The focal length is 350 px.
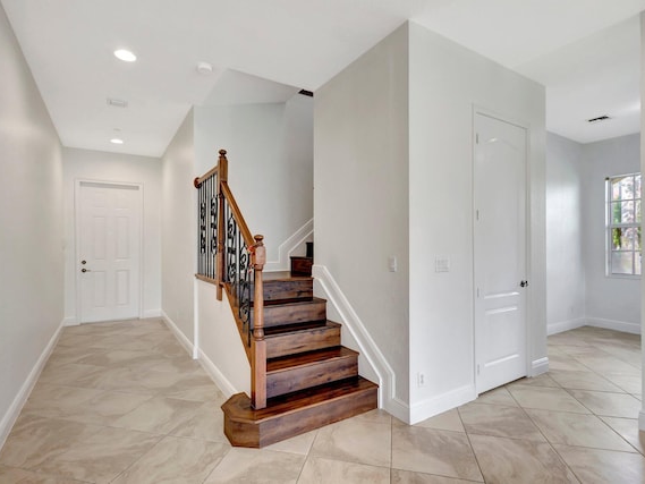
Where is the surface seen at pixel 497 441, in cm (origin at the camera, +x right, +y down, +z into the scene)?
(111, 127, 226)

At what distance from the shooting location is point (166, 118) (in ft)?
14.2

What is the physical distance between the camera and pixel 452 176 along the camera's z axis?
108 inches

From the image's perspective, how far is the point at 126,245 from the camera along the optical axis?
5.93 meters

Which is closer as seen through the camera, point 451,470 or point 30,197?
point 451,470

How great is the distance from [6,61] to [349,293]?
305cm

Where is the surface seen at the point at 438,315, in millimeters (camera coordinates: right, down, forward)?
(863, 552, 2641)

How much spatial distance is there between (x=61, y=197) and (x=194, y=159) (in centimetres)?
270

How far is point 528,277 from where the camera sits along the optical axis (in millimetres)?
3368

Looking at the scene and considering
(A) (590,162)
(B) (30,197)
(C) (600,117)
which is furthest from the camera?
(A) (590,162)

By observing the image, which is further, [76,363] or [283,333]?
[76,363]

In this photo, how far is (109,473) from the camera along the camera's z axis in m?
1.92

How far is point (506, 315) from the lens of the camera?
3.17m

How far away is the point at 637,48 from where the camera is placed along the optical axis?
9.55 feet

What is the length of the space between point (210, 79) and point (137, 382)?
9.65ft

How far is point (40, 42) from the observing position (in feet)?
8.78

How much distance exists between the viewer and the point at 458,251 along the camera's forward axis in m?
2.77

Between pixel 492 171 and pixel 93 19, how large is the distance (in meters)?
3.29

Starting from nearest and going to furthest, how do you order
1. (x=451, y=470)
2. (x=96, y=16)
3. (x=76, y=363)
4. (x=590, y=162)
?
(x=451, y=470) < (x=96, y=16) < (x=76, y=363) < (x=590, y=162)

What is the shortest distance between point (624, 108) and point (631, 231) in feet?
6.60

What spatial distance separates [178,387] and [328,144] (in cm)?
264

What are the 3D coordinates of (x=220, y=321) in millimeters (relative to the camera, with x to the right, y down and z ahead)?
(-952, 739, 3222)

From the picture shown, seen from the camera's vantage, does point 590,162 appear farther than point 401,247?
Yes
